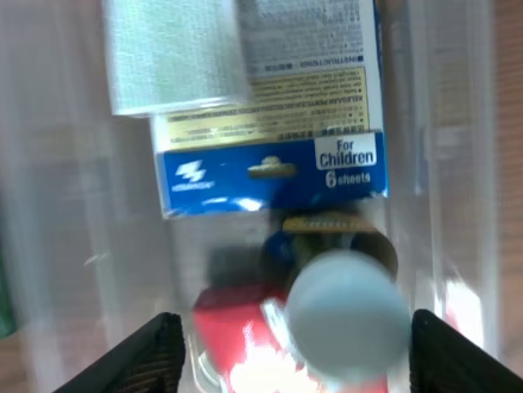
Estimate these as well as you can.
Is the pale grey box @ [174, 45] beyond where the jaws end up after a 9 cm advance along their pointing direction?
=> No.
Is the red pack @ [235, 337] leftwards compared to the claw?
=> Yes.
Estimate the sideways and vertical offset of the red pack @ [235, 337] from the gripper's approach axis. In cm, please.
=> Left: 2.1 cm, down: 5.9 cm.
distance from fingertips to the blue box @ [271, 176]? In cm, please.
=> Roughly 8.4 cm.
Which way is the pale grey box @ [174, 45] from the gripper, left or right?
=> Left.
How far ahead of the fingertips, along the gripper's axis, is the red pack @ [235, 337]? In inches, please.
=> Roughly 2.1 in.
